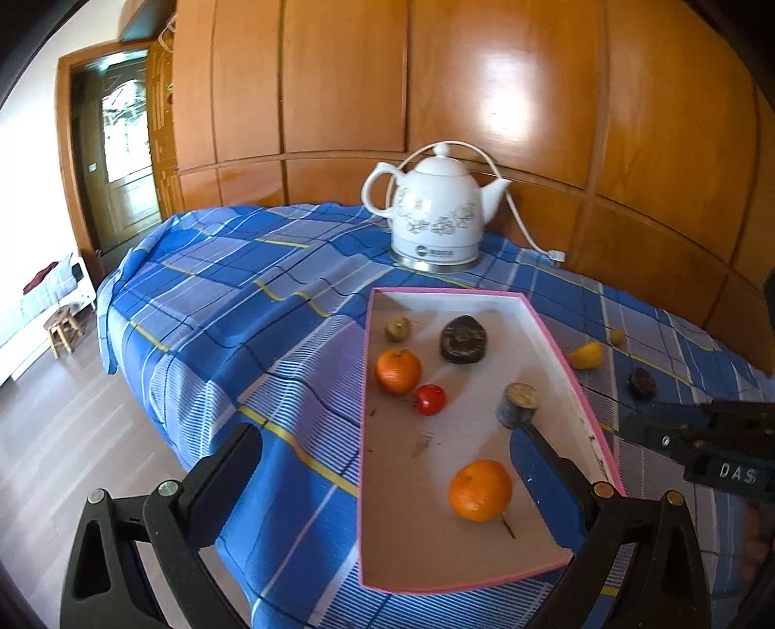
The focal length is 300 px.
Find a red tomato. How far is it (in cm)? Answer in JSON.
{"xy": [429, 398], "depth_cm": 22.6}
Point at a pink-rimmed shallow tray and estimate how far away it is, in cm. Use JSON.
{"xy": [418, 546], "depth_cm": 15.4}
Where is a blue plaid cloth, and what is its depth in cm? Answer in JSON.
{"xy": [235, 315], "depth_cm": 33.7}
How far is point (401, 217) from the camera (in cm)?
42.2
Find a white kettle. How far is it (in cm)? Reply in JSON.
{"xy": [440, 213], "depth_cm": 39.0}
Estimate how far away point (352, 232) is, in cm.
53.3
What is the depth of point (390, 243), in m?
0.520
